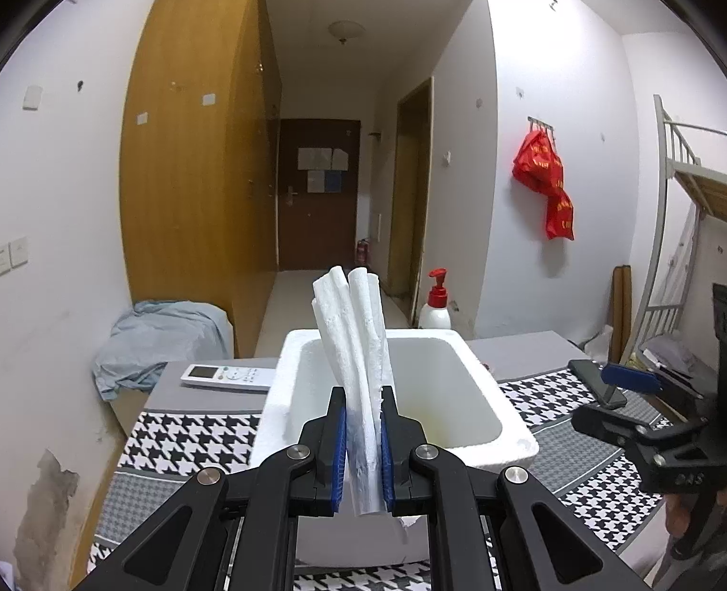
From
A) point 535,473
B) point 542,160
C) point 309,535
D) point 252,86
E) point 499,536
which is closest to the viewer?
point 499,536

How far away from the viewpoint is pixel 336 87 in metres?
3.170

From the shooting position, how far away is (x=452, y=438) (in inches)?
9.20

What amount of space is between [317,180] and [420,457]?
12.726 feet

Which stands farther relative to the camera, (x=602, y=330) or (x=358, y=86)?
(x=358, y=86)

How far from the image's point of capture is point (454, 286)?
5.740 feet

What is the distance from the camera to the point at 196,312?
1.195 m

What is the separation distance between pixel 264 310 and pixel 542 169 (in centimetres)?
234.5

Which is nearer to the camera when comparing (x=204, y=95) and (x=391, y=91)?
(x=204, y=95)

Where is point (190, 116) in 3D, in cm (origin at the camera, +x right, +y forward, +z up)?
(-78.1, 98.8, 84.2)

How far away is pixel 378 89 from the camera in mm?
3134

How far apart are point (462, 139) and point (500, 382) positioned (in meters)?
1.563

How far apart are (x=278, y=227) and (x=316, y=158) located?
103.0 centimetres

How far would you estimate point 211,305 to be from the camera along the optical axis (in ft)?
4.156

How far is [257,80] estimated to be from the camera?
1.514 meters

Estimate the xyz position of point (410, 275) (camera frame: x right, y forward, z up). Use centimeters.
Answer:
(47.5, 293.6, 20.2)

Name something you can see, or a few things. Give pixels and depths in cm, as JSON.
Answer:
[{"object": "white foam box", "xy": [478, 398], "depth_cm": 20.3}, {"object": "folded white tissue", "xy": [354, 350], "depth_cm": 11.5}]

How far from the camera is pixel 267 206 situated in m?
2.759
